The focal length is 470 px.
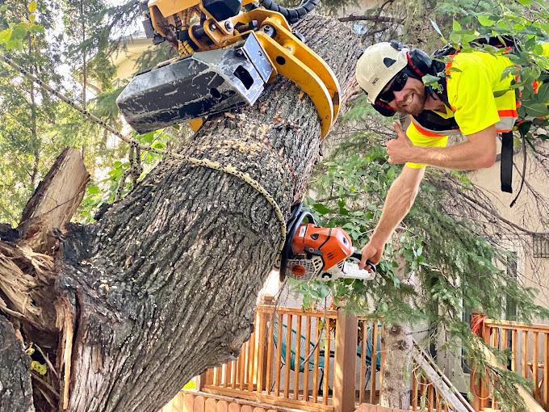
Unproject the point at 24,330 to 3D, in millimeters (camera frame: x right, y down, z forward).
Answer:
(-721, 358, 1346)

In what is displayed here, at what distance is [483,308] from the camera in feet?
13.2

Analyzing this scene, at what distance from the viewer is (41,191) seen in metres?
1.63

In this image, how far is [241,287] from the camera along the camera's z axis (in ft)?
5.60

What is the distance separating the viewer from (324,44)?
3.06 meters

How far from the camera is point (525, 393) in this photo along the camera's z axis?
502 centimetres

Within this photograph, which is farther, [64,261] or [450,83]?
[450,83]

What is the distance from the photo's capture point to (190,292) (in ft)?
5.14

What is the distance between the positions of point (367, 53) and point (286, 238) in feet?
3.14

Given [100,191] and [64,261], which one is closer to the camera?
[64,261]

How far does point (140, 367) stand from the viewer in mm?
1447

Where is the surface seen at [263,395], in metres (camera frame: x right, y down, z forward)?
(-0.12, 2.12, 5.21)

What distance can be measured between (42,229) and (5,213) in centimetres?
607

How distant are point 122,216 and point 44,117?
653 cm

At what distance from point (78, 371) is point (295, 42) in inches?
67.0

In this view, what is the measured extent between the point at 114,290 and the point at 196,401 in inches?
181

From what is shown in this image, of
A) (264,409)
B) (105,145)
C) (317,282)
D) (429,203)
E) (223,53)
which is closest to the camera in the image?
(223,53)

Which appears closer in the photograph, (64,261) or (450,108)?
(64,261)

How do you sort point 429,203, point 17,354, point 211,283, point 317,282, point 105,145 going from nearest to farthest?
point 17,354 < point 211,283 < point 317,282 < point 429,203 < point 105,145

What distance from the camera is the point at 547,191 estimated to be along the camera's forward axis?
281 inches

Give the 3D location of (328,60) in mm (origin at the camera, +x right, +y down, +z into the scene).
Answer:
(348, -925, 2977)

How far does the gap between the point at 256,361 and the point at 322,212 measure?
10.4ft

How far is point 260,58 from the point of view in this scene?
2.09 metres
